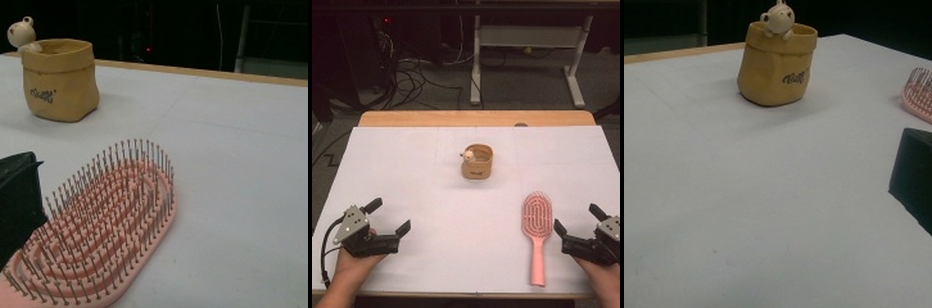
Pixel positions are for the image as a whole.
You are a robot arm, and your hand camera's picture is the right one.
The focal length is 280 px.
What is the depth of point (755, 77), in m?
0.301
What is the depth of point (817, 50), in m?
0.536
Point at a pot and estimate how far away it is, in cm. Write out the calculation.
Position in the image: (777, 63)
Opposite edges: (745, 47), (810, 61)
Apparent size = sqrt((810 - 745)^2 + (61 - 47)^2) = 66 px
Physical size ≈ 7.3 cm
Distance from the camera = focal length * physical size / apparent size = 280 * 7.3 / 66 = 31.0 cm
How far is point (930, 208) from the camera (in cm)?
7.3
